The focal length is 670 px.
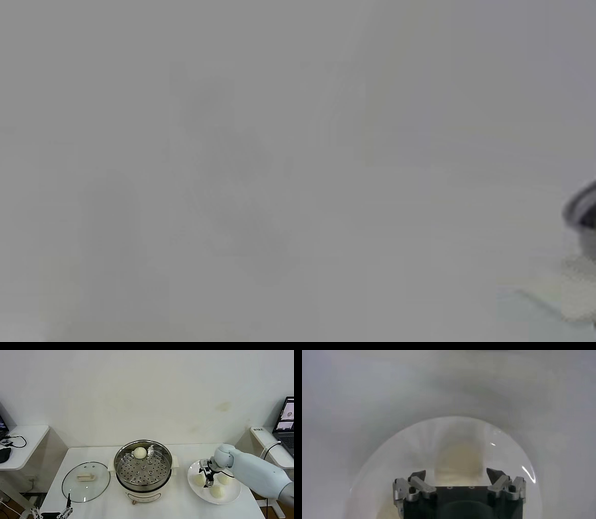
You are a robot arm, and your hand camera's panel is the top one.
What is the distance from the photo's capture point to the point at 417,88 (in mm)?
721

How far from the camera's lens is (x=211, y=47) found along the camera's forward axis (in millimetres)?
721

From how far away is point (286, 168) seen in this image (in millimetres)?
729

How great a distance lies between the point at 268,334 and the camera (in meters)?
0.743

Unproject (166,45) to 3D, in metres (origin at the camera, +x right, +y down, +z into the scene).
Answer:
(-0.142, -0.134, 0.722)

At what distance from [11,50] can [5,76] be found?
1.19 inches

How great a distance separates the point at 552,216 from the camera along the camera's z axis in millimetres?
729

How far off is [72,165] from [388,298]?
0.377m

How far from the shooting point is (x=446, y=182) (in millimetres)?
727

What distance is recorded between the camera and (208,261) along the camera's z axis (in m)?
0.738

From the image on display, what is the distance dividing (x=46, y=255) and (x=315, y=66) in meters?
0.368

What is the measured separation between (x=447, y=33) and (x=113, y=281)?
17.30 inches

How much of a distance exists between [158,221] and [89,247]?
0.291 feet

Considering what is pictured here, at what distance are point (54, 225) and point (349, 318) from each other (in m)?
0.350

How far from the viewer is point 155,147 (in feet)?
2.394

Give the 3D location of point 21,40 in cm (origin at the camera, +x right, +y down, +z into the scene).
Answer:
(-30.8, -14.8, 72.5)

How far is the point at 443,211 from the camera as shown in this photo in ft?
2.394

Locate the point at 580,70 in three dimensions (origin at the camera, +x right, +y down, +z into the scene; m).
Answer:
(0.265, -0.093, 0.716)
